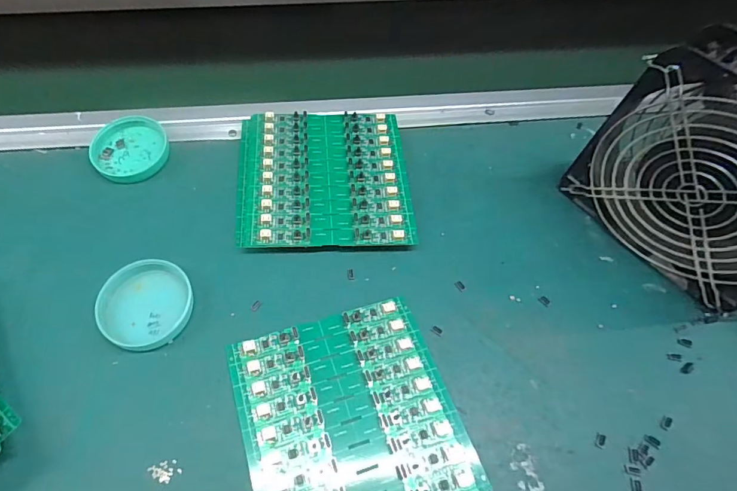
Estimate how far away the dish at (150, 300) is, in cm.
31.1
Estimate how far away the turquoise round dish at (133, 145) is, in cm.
39.1
